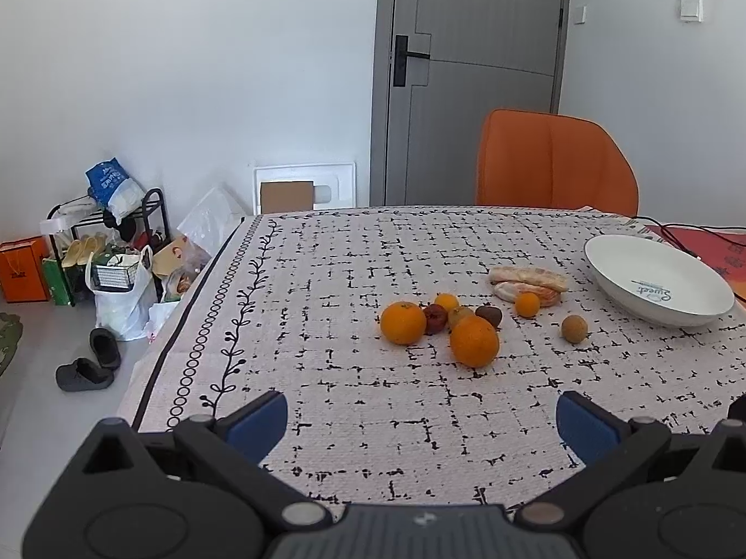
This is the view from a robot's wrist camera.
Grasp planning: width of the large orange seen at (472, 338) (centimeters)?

4.1 cm.

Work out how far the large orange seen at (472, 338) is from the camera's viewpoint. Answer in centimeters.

31.7 cm.

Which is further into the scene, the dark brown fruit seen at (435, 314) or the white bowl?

The white bowl.

